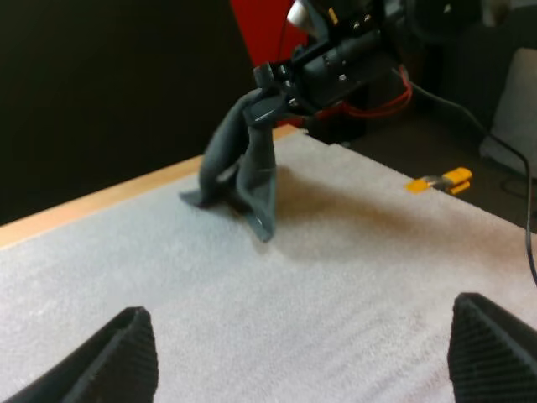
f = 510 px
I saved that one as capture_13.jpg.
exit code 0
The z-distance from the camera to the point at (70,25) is 102.4 centimetres.
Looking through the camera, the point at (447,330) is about 57.5 centimetres away.
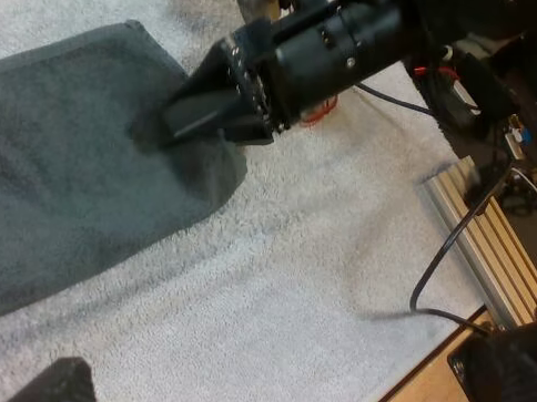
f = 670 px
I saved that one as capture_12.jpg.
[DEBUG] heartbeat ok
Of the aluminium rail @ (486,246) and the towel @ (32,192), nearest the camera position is the towel.
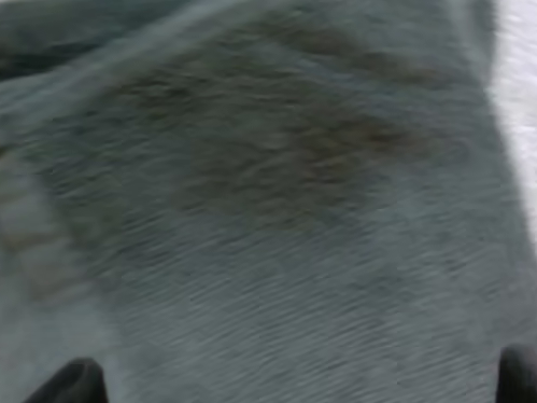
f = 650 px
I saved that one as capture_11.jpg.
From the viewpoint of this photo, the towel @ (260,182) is 17.8 centimetres away.
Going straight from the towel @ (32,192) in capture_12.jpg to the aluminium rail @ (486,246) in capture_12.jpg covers 41.8 centimetres.
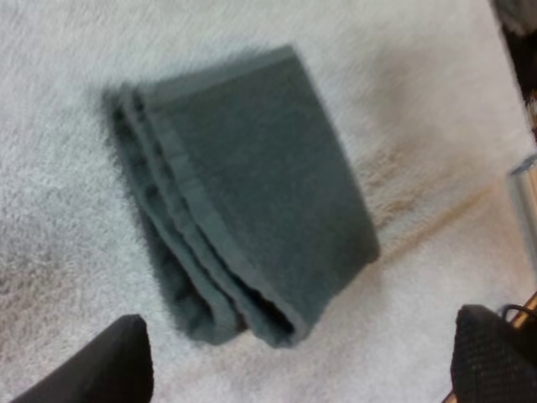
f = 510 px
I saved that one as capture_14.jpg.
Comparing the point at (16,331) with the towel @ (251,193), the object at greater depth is the towel @ (251,193).
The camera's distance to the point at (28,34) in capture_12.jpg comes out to 45.3 centimetres.
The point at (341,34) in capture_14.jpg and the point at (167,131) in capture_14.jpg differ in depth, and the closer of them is the point at (167,131) in capture_14.jpg.
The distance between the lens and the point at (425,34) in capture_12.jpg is 39.8 centimetres.
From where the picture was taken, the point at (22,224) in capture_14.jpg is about 23.5 centimetres away.
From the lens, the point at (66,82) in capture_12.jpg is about 45.5 centimetres away.
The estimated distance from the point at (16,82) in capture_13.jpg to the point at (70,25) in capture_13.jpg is 15.5 centimetres.
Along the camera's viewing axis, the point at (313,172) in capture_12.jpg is 56.3 centimetres out.
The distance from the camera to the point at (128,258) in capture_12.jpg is 43.0 centimetres.
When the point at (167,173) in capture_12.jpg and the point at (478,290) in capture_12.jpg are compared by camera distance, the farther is the point at (478,290) in capture_12.jpg.
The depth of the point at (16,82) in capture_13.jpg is 99.9 centimetres.
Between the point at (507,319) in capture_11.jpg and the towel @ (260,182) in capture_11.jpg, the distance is 8.0 centimetres.
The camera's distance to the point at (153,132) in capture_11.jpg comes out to 17.5 centimetres.
